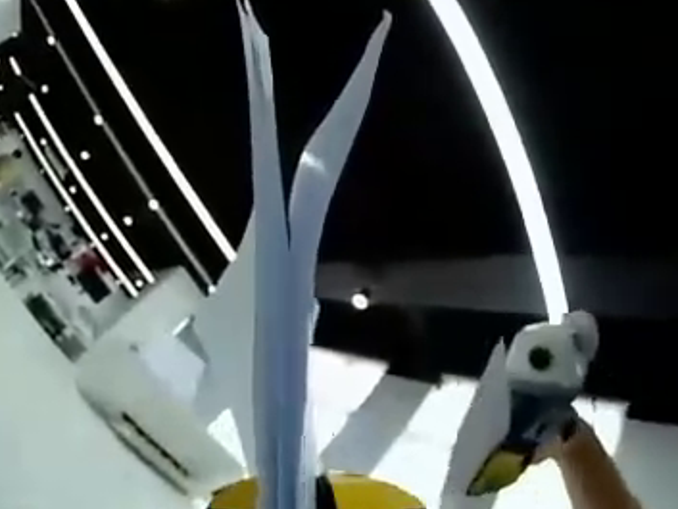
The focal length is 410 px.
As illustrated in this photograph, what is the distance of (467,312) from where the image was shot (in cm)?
324.7

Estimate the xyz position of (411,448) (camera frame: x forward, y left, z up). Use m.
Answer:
(3.028, -0.624, -1.575)

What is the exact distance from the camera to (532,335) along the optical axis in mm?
328

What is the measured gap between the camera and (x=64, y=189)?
5.35 metres

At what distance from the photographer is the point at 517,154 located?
1738 millimetres

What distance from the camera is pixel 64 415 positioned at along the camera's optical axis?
0.40 metres

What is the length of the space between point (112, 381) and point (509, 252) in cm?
248.1

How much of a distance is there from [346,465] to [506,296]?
6.300 ft

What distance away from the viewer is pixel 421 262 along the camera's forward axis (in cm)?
307.5

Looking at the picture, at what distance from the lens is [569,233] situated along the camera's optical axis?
2.12m

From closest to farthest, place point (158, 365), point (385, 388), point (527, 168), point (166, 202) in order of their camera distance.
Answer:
point (158, 365)
point (527, 168)
point (385, 388)
point (166, 202)

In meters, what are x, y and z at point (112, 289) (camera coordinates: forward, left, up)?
(5.602, 3.516, -0.497)

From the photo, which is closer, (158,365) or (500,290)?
(158,365)

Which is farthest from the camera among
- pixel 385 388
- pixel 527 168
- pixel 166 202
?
pixel 166 202

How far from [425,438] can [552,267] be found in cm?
185.5

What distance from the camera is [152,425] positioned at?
30.24 inches

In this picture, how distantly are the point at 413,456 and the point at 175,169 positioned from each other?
361.9cm

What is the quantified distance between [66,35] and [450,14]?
5090 mm

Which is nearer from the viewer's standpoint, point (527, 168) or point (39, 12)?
point (527, 168)

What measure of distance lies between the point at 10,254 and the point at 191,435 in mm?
4920

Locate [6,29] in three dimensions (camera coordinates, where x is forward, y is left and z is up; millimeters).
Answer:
(3988, 5058, 3707)

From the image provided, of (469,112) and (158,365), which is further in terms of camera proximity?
(469,112)

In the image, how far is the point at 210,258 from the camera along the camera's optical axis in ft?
17.35
